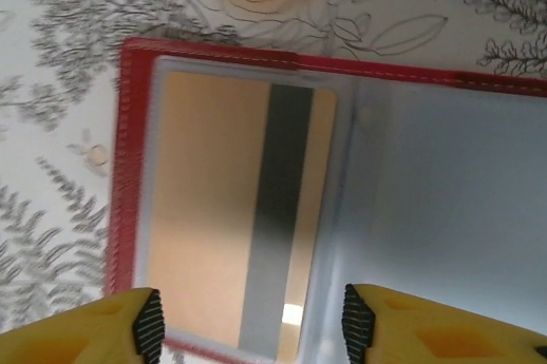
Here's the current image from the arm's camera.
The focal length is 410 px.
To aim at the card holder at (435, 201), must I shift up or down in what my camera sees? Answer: up
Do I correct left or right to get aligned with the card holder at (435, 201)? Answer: right
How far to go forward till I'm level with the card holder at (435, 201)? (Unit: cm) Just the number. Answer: 2.3
